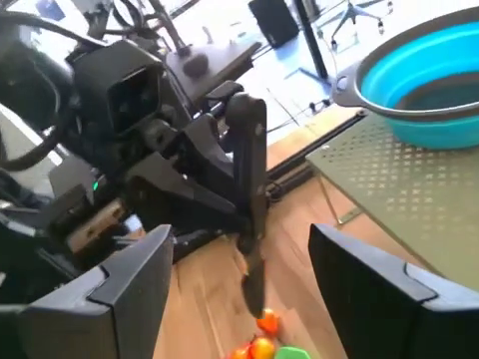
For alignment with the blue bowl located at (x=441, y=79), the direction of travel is right.
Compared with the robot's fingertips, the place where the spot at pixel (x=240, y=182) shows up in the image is higher.
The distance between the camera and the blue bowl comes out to 16.4 in.
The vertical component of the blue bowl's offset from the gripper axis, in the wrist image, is 1.2 in up.
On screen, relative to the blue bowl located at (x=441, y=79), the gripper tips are lower.
